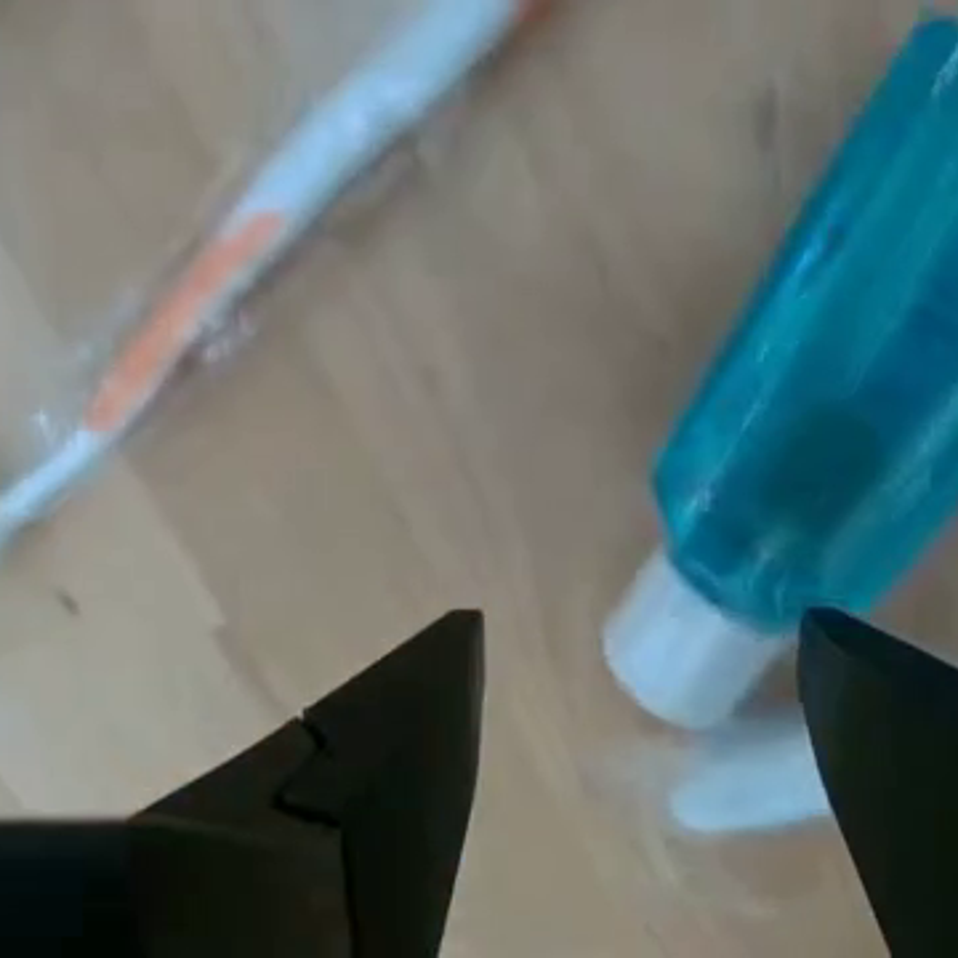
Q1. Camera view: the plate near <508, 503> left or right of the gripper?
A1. Not in this picture.

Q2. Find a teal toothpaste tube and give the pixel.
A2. <911, 373>

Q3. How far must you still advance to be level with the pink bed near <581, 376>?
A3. Not in this picture.

